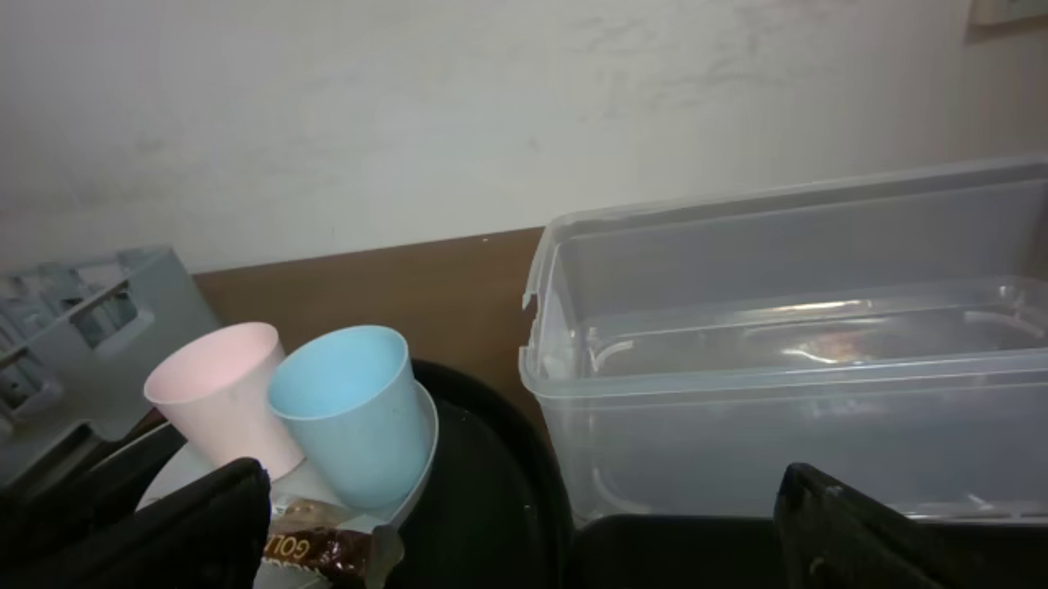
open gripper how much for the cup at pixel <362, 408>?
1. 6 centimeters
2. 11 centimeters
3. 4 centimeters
1.
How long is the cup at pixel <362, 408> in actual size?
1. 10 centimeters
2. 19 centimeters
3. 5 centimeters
1.
